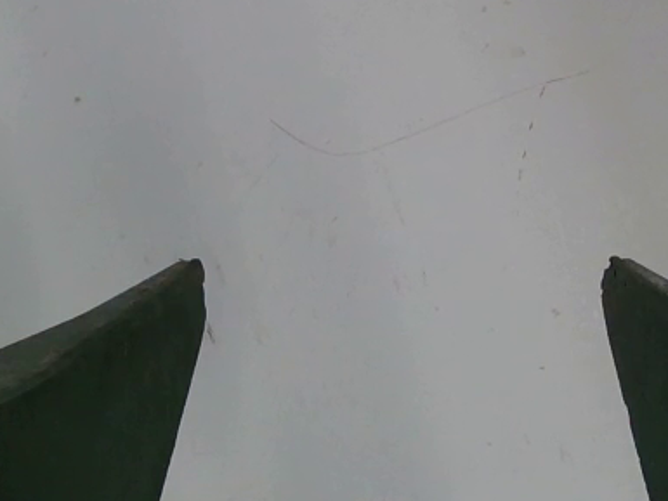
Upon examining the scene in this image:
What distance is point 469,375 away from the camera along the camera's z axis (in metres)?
0.340

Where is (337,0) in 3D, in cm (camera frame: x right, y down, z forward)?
(0.2, -12.7, 33.7)

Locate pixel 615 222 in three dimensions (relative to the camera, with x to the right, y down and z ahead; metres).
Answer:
(0.147, -0.014, 0.341)

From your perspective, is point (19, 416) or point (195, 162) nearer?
point (19, 416)

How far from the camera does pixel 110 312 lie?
11.6cm

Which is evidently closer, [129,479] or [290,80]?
[129,479]

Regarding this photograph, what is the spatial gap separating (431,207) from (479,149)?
3.9 centimetres

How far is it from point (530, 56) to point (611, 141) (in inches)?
2.45

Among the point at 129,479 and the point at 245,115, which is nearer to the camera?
the point at 129,479

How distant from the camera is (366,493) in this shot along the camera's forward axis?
1.114 feet

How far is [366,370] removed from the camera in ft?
1.112

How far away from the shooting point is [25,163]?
33.5cm

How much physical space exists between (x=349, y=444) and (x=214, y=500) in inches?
2.68

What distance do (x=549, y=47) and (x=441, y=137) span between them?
7.6cm

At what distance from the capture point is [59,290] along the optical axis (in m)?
0.336

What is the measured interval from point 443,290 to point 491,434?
76 mm

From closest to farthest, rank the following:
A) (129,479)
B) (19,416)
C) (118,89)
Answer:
1. (19,416)
2. (129,479)
3. (118,89)

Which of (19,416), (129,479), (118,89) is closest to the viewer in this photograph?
(19,416)

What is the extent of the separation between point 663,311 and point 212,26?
28.2 centimetres

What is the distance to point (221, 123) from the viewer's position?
33.6 centimetres

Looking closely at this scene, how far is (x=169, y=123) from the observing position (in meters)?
0.336

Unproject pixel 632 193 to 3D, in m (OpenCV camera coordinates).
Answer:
(0.157, -0.030, 0.341)

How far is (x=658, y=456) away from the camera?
114mm
